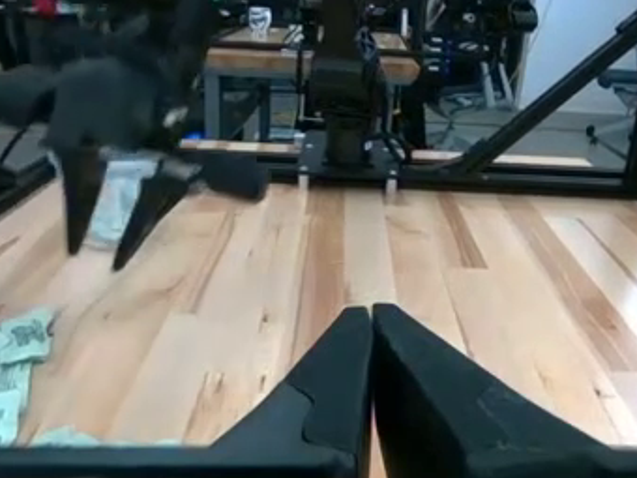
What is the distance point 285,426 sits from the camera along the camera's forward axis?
64 millimetres

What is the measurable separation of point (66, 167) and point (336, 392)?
366 millimetres

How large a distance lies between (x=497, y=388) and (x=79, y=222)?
38.4cm

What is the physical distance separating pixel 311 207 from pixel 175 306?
26.0 centimetres

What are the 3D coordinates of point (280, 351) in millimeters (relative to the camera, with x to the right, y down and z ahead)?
(-27, 78, 427)

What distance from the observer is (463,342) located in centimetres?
45.1

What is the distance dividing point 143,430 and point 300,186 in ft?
1.488

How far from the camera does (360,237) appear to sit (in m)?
0.623

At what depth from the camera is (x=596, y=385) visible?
0.408m

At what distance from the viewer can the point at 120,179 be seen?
0.552 metres

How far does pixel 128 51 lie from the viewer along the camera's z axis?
0.361m

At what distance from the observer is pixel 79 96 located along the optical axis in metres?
0.346

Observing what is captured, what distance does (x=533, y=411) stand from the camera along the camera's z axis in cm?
6.7

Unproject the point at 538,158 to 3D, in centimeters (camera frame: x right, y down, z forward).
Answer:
(31.8, -11.7, 87.0)

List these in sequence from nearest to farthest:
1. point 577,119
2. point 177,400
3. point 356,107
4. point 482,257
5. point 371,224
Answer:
point 177,400, point 482,257, point 371,224, point 356,107, point 577,119

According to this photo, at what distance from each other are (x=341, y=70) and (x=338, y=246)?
0.217m

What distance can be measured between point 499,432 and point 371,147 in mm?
772

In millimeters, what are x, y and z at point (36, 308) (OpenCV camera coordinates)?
(-216, 53, 464)

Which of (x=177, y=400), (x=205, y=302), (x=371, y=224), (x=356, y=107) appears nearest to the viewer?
(x=177, y=400)

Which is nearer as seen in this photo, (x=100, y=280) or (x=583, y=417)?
(x=583, y=417)

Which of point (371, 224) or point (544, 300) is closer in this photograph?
point (544, 300)

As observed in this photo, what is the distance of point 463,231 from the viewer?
2.121 ft

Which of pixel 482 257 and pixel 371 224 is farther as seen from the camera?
pixel 371 224
